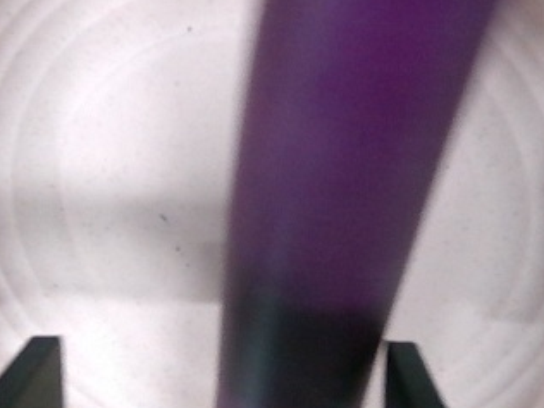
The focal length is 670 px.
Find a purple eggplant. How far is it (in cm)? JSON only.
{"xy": [398, 95], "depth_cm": 13.9}
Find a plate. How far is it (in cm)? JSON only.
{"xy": [54, 148], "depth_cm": 18.1}
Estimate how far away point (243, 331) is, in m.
0.17
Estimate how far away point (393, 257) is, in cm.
15.9
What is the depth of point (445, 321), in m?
0.19
